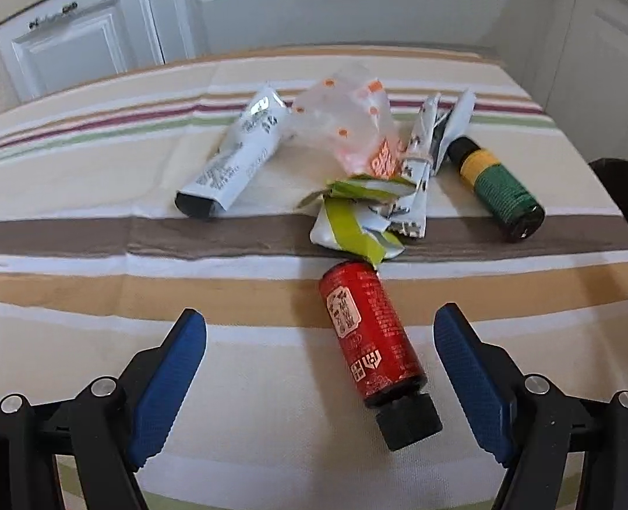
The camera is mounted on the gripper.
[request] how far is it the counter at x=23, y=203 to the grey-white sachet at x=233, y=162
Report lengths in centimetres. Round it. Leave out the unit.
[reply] 18
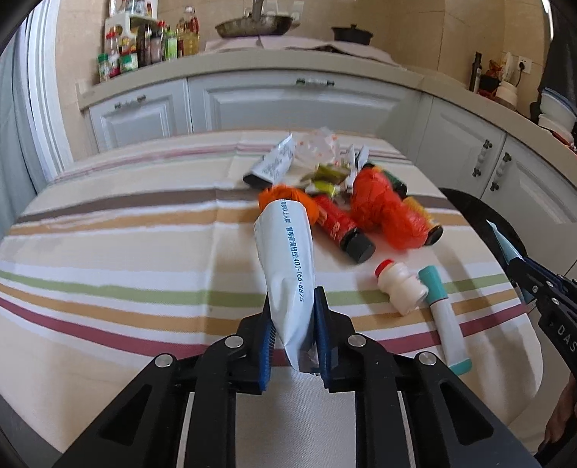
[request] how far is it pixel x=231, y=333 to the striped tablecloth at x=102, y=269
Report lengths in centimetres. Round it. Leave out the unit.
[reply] 14
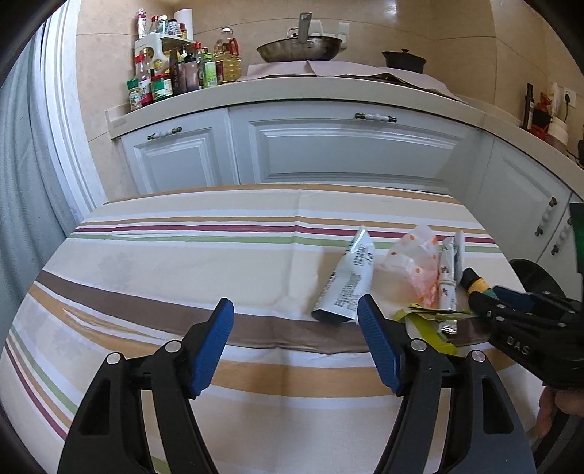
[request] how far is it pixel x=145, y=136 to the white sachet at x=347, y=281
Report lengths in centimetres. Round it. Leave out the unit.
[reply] 70
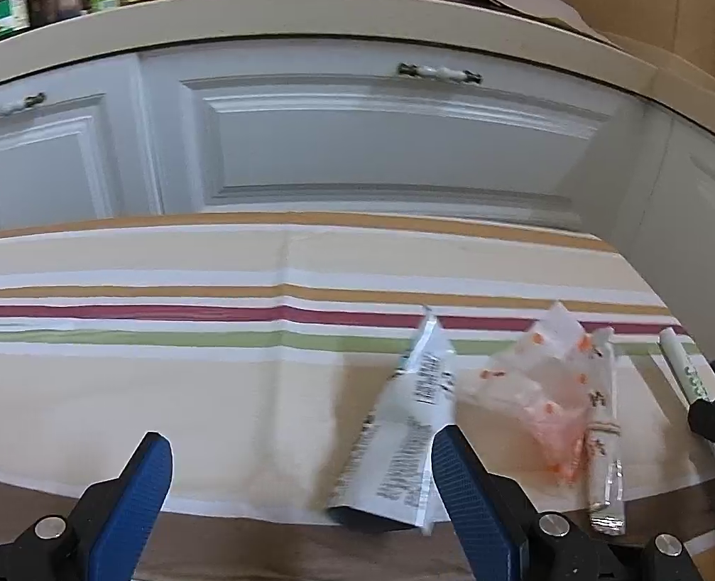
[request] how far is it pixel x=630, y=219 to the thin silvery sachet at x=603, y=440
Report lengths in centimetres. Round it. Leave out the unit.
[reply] 69
